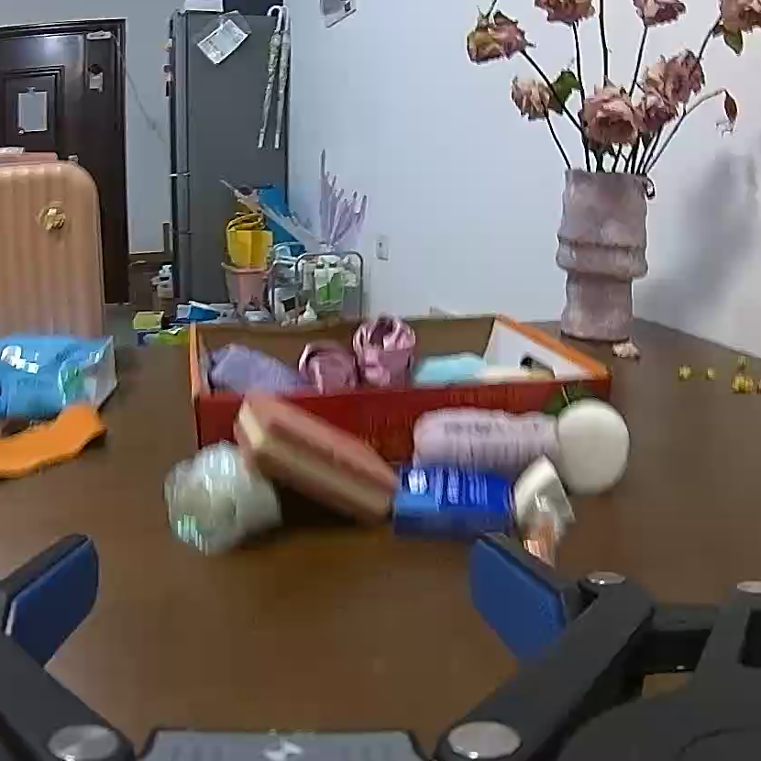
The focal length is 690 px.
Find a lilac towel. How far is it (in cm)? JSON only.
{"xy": [383, 345], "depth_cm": 66.2}
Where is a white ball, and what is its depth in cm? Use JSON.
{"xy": [592, 435], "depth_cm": 45.5}
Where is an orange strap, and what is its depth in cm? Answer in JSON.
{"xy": [48, 444], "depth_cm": 55.1}
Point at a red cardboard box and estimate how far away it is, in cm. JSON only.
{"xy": [379, 414], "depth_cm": 48.6}
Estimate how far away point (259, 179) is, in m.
3.30
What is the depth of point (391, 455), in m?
0.50
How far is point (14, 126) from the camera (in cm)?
443.4
